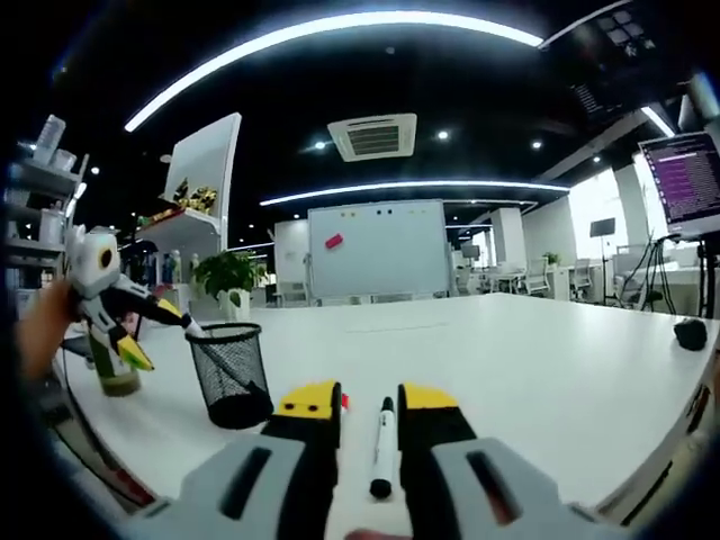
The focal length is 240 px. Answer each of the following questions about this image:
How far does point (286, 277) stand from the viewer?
5126 mm

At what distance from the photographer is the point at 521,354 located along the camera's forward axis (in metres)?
0.30

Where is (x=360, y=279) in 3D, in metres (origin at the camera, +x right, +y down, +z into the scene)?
(-0.077, 0.059, 1.487)

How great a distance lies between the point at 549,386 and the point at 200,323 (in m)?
1.08

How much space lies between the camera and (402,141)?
8.382 ft

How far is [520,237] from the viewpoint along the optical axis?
5.63 m

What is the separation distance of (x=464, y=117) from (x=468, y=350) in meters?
3.37

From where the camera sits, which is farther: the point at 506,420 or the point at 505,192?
the point at 505,192

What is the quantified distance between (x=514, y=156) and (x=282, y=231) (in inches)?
202.93

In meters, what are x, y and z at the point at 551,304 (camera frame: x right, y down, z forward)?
(0.598, 0.114, 0.623)

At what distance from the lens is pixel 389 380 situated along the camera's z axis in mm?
296

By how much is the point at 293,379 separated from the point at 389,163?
13.466 ft

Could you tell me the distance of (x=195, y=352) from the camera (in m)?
0.17

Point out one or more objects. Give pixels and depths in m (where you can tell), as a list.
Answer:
- whiteboard (377,251): 1.480 m
- black marker (384,444): 0.145 m
- pen holder (232,371): 0.177 m
- green bottle (113,378)
- potted plant (232,276): 0.877 m

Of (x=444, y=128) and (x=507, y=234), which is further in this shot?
(x=507, y=234)

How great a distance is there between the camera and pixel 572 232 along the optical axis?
4128mm

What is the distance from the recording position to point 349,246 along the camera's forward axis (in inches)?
58.72

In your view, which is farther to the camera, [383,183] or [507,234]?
[507,234]
